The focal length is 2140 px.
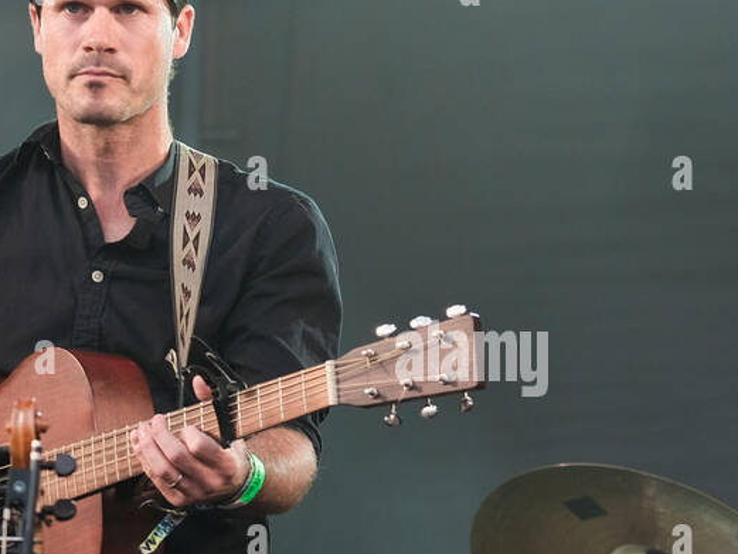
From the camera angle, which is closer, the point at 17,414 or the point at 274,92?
the point at 17,414

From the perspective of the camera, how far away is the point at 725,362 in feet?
23.6

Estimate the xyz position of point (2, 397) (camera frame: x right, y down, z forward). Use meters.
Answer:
(-0.73, 0.24, 4.31)

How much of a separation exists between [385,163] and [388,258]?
1.08 ft

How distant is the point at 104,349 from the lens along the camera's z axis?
14.5 feet

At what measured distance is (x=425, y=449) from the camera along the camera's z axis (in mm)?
7257

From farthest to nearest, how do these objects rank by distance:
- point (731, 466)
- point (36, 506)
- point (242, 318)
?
point (731, 466)
point (242, 318)
point (36, 506)

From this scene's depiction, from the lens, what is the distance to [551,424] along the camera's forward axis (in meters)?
7.23

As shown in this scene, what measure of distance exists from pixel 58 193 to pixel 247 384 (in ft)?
2.21

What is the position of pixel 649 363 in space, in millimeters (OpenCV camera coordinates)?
(951, 292, 7225)

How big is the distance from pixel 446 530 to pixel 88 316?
3020 millimetres

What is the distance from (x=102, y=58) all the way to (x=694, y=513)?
2.01 metres

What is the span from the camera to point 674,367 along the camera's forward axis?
7.21m

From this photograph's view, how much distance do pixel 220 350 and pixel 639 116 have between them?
3190mm

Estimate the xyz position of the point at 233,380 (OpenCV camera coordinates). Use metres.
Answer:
(-0.27, 0.20, 4.20)

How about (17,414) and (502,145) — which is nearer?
(17,414)

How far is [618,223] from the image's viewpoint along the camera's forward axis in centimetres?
729

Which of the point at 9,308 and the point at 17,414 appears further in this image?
the point at 9,308

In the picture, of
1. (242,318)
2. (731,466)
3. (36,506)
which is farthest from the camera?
(731,466)

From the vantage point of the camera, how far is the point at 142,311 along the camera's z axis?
4.44 m

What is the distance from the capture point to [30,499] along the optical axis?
364 cm

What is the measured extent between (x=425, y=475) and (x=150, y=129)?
287 cm

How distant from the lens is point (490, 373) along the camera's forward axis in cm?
709
